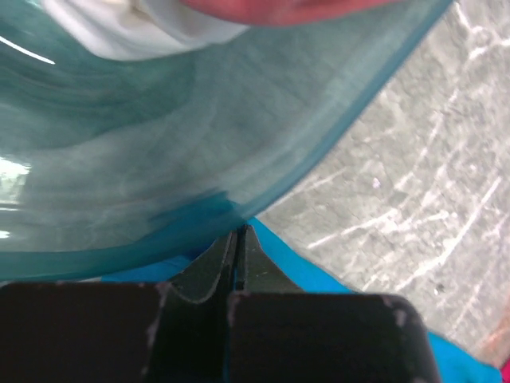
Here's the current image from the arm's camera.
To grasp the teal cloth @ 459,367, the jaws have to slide right.
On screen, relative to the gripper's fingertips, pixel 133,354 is lower.
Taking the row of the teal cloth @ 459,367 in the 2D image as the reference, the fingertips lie above it.
